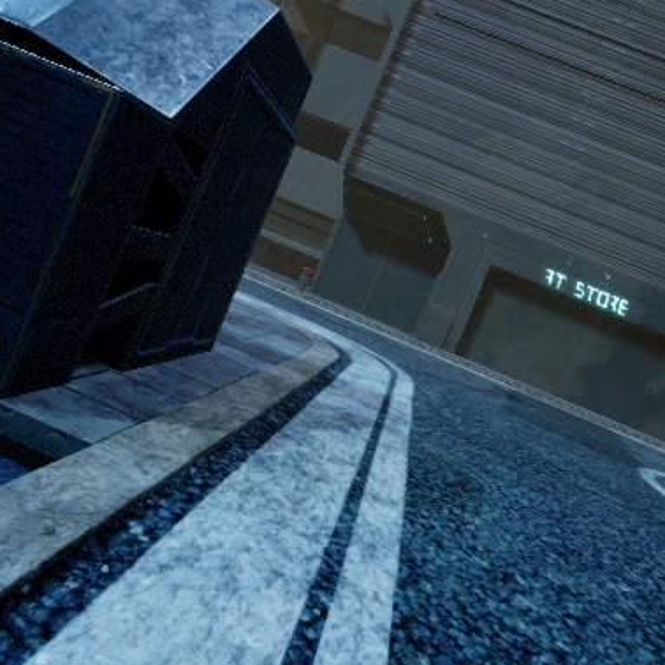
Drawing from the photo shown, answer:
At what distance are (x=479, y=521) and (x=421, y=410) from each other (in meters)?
2.18

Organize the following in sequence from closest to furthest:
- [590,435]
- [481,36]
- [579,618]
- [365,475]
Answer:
[579,618] < [365,475] < [590,435] < [481,36]

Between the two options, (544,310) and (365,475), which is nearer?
(365,475)

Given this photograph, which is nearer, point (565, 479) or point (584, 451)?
point (565, 479)

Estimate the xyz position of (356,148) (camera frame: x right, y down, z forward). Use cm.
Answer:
(57, -417, 1243)

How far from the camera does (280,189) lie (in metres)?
15.8

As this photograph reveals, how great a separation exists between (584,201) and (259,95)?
10643 mm

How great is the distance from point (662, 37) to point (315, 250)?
32.1 ft

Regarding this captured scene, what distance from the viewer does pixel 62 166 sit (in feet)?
6.72

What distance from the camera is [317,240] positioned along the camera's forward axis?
16.2m

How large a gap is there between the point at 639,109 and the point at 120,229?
12.6m

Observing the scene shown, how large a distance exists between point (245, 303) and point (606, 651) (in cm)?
575

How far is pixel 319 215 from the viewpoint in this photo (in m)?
16.1

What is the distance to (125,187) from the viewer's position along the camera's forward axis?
2273mm

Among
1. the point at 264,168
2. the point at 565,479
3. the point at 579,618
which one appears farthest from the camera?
the point at 565,479

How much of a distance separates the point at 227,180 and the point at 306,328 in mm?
4364

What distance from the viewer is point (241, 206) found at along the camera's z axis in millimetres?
3467

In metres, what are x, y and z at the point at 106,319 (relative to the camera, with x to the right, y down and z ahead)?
(-0.98, -0.07, 2.60)

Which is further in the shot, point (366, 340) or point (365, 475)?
point (366, 340)

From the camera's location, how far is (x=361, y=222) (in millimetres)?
13337

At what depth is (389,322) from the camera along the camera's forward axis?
13.4 metres

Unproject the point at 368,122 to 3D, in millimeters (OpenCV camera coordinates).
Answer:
(846, -4763, 12355)

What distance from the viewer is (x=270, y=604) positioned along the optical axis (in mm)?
1565
